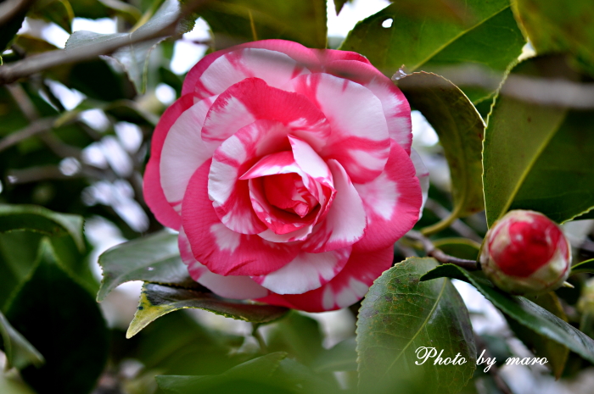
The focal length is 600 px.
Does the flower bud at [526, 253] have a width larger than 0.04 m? no
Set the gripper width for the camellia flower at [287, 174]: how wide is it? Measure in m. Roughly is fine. Approximately 0.09 m.
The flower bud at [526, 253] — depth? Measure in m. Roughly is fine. Approximately 0.17 m.
